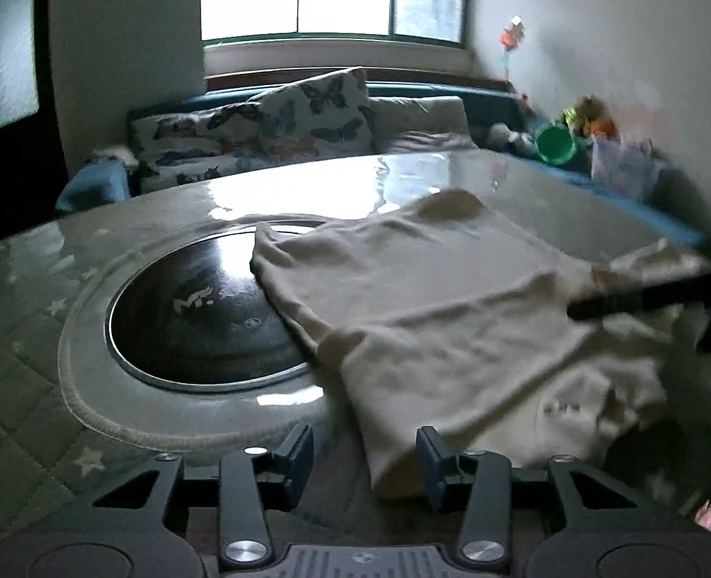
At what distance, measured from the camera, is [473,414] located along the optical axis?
0.200 meters

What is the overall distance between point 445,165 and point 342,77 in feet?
4.784

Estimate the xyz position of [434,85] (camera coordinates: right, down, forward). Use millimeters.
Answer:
(469, -1258, 2252)

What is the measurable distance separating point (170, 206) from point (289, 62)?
2.346 m

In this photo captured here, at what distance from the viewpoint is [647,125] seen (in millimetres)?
1687

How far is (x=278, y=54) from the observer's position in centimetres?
233.2

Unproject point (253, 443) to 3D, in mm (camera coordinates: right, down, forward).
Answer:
(-56, 82, 203)

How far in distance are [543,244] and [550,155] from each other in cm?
204.6

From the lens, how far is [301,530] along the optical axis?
16.0 cm

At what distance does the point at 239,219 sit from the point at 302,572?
17.59 inches

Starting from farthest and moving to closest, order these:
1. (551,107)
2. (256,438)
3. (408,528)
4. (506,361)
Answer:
1. (551,107)
2. (506,361)
3. (256,438)
4. (408,528)

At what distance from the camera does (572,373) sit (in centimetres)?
22.3

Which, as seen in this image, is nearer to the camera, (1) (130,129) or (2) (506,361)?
(2) (506,361)

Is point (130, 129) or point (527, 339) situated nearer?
point (527, 339)

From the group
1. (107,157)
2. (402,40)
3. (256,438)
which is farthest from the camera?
(402,40)

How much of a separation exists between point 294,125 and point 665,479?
191.4 cm

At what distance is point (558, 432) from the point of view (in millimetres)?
182

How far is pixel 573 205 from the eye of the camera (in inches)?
21.76

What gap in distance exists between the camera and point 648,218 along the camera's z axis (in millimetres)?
1504

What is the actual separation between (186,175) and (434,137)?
1.242 meters

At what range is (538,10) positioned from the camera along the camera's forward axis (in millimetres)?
2091

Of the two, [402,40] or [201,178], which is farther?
[402,40]

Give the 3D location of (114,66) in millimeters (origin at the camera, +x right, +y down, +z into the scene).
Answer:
(-1160, -1117, 1510)
